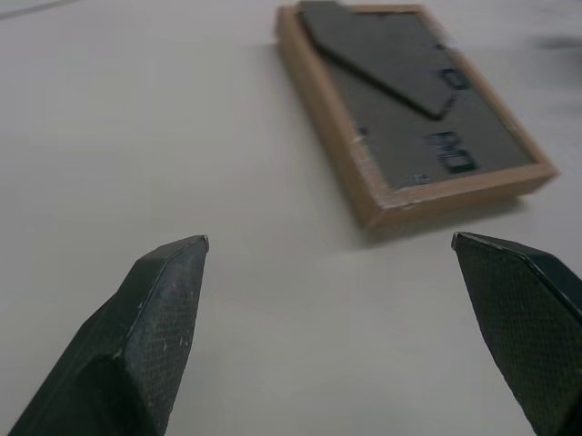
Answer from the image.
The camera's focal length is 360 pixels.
please estimate depth for point 504,175
About 20.1 cm.
Pick the nearer of point 540,341 and point 347,109.
Point 540,341.
Using depth, how far is point 504,175 from point 384,127?
About 7.3 cm.
Give me the range from the camera to point 305,64.
About 22.1 cm.
what depth is point 384,127 at
About 20.4 cm.
point 487,133 or point 528,345 nearer to camera
Point 528,345.
